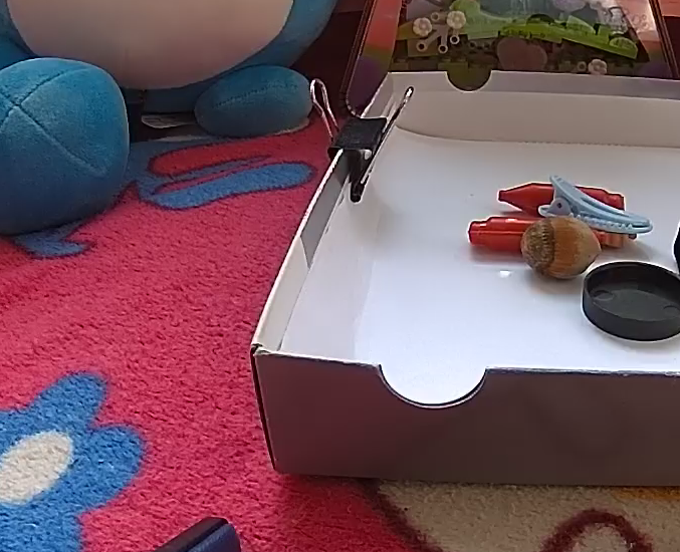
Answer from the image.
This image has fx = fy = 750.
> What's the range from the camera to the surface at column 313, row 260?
205 millimeters.
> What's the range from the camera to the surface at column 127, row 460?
179 millimeters.
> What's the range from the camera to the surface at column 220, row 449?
181 millimeters.
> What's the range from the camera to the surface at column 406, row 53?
391 millimeters.
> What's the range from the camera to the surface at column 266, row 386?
154 millimeters.
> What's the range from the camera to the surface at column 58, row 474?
176 millimeters.
